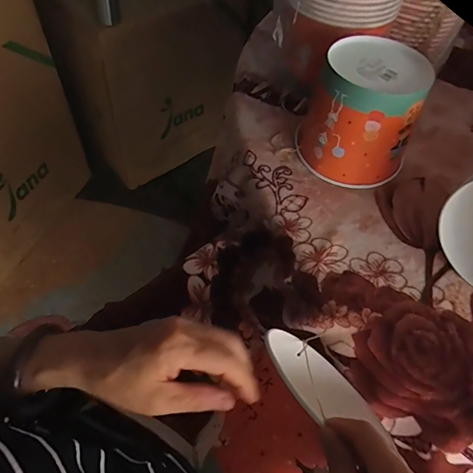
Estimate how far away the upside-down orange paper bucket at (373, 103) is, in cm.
50.4
